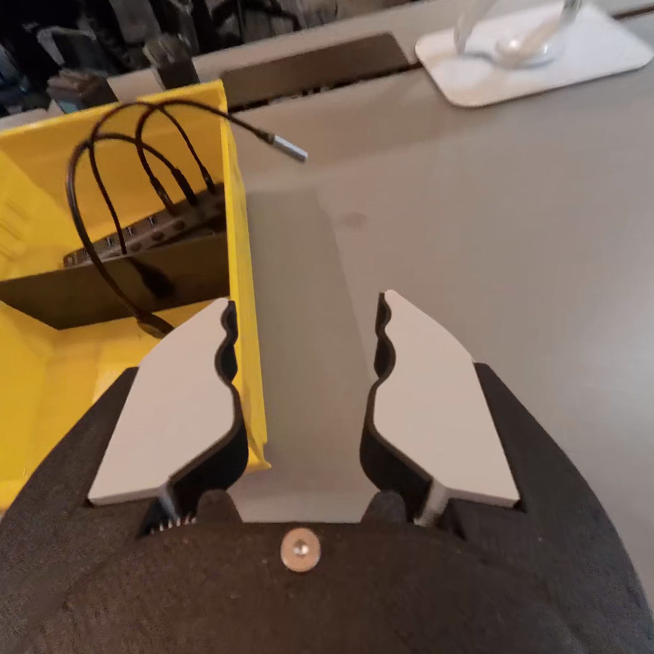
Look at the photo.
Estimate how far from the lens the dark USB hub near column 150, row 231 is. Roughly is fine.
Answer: 12 in
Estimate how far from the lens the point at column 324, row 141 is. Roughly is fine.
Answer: 15 in
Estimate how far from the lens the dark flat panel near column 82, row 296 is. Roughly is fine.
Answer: 10 in
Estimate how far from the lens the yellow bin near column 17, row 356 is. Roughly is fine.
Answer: 10 in
